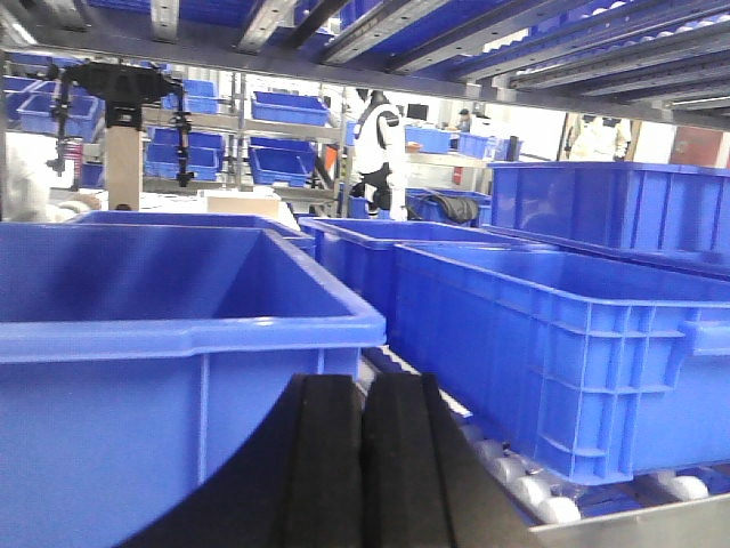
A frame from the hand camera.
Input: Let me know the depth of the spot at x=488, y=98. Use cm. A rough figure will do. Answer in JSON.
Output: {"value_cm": 125}
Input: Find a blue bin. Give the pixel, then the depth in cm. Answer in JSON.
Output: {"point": [136, 343], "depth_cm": 28}
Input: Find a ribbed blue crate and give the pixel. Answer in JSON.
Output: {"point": [569, 343]}
